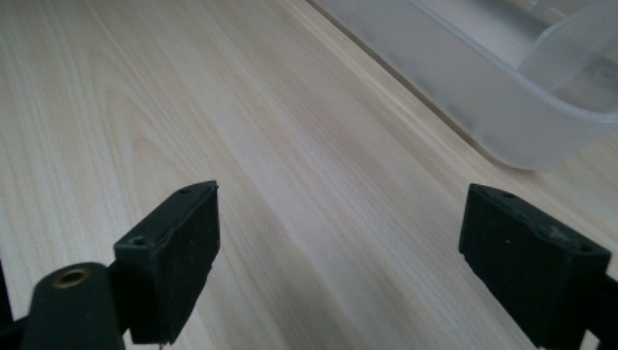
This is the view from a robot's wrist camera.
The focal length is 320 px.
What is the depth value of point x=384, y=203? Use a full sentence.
The distance between the lens and point x=384, y=203 is 14.9 centimetres.
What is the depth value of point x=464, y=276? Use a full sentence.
The distance between the lens and point x=464, y=276 is 13.2 centimetres.
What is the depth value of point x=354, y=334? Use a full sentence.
The distance between the lens and point x=354, y=334 is 12.1 centimetres.
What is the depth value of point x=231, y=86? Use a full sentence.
The distance between the lens and point x=231, y=86 is 18.6 centimetres.
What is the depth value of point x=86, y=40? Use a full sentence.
The distance between the lens and point x=86, y=40 is 20.7 centimetres.
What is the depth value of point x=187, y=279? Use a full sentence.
The distance between the lens and point x=187, y=279 is 7.4 centimetres.
